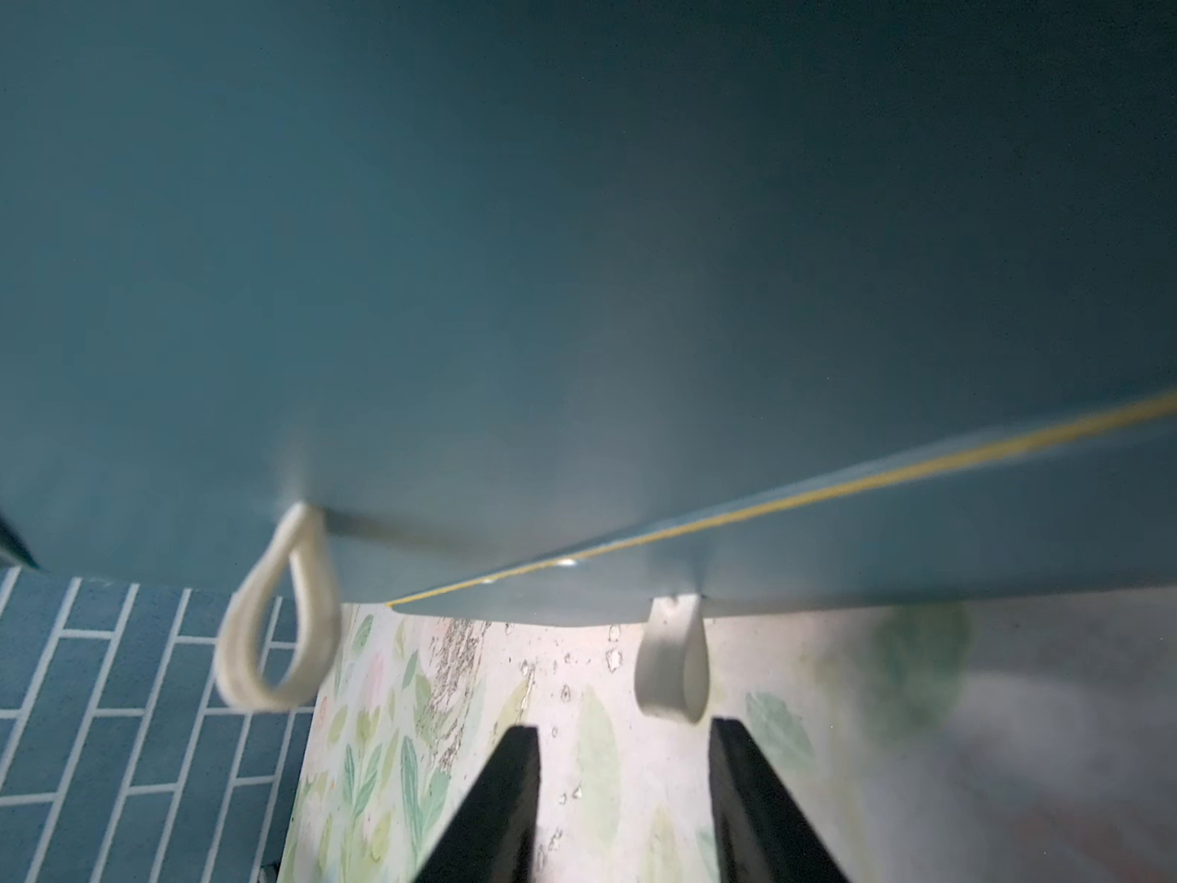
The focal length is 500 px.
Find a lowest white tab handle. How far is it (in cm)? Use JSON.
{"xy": [669, 675], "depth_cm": 10.7}
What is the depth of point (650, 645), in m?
0.11
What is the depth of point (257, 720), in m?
0.55
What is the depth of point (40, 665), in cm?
46.0
